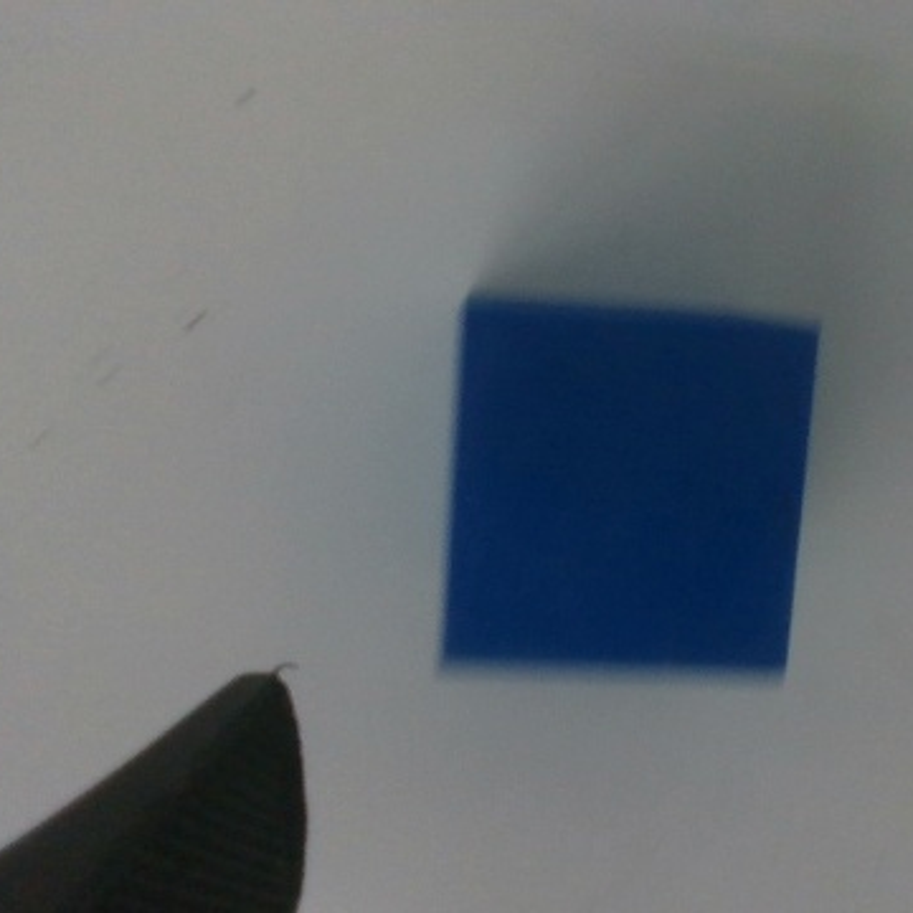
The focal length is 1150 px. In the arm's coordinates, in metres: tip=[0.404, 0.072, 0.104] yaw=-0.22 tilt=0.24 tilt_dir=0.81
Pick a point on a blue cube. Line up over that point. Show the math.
Blue cube: at (630, 488)
Where the gripper would land: (609, 616)
Error right in the picture: about 0.004 m
Error up in the picture: about 0.017 m
Picture right, in the arm's axes = (cos(yaw), sin(yaw)) = (cos(-0.22), sin(-0.22)) = (0.976, -0.218)
Picture up, in the arm's axes = (-sin(yaw), cos(yaw)) = (0.218, 0.976)
Move = error right * picture right + error up * picture up = 0.004 * (0.976, -0.218) + 0.017 * (0.218, 0.976) = (0.008, 0.016) m
Goal = tip + move = (0.404, 0.072) + (0.008, 0.016) = (0.412, 0.088) m
Length of the move = sqrt(0.008^2 + 0.016^2) = 0.018 m
Lined up already (within 0.02 m)? 0.018 < 0.02, so yes
